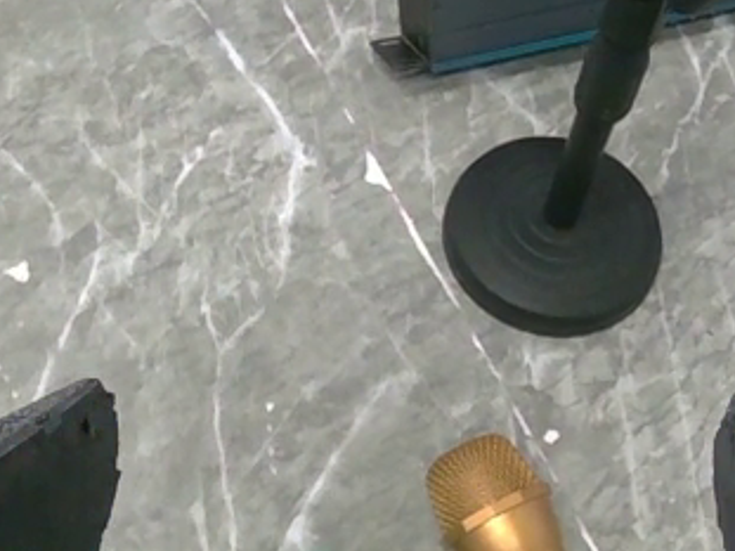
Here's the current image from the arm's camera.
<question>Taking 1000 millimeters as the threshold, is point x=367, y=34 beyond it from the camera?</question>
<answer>No</answer>
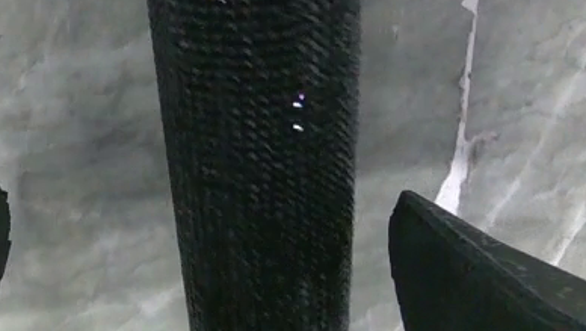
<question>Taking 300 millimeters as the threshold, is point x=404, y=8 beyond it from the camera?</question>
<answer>No</answer>
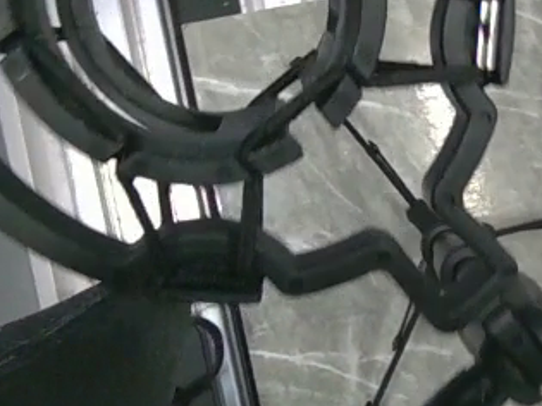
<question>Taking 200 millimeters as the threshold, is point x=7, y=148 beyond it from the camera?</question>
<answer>Yes</answer>
